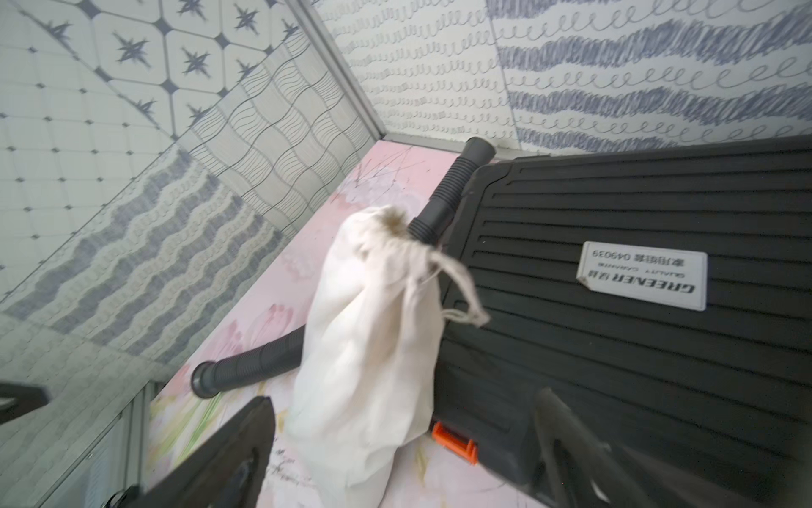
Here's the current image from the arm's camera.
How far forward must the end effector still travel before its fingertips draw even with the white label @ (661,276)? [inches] roughly 4.1 in
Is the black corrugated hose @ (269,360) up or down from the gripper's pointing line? down
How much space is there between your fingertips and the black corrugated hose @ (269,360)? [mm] roughly 366 mm
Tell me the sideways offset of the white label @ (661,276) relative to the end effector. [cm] right by 17.5 cm
